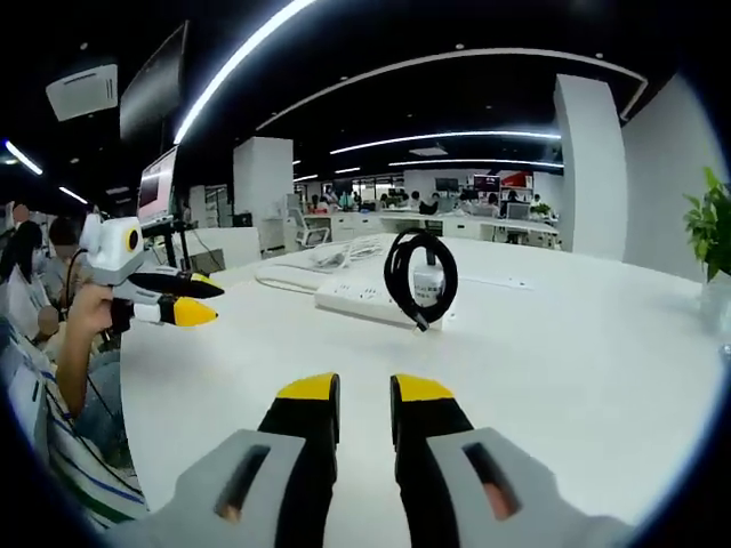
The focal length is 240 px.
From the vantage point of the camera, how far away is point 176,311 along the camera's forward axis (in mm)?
195

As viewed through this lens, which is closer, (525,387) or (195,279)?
(525,387)

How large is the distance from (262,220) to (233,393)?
525.6cm

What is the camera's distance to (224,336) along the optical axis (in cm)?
28.0

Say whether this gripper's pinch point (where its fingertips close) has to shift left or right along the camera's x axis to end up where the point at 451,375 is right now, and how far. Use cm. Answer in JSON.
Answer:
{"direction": "right", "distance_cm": 7.2}

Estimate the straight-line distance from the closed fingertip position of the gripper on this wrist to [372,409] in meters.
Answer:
0.07

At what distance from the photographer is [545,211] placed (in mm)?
3729

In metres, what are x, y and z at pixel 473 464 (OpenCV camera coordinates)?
(0.030, 0.053, 0.046)

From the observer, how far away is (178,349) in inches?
9.24

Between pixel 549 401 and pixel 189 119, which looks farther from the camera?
pixel 189 119

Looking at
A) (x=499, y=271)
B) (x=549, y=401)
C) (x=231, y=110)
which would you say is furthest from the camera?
(x=231, y=110)

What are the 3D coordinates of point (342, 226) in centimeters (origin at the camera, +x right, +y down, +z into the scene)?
(-31.6, -65.4, 333.0)

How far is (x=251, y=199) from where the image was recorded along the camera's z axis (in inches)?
184.16

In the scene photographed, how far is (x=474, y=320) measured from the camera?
306mm

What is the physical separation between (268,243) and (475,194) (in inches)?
180.54

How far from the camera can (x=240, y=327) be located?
1.008ft

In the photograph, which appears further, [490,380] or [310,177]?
[310,177]

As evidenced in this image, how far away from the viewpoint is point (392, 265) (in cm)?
24.1

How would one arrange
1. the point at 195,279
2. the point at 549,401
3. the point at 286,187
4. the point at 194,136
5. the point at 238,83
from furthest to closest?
the point at 286,187
the point at 194,136
the point at 238,83
the point at 195,279
the point at 549,401

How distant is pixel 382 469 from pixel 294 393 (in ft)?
0.30

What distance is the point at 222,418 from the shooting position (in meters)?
0.15

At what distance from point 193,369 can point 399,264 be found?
25.6 centimetres

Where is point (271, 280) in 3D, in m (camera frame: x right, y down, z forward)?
(-0.203, 0.015, 0.499)

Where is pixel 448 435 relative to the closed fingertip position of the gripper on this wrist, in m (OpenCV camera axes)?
(0.015, -0.003, -0.066)

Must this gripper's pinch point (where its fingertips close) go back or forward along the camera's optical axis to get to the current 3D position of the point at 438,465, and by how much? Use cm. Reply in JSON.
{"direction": "back", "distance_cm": 7.9}

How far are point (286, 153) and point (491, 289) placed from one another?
19.185 ft

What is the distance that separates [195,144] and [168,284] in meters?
5.81
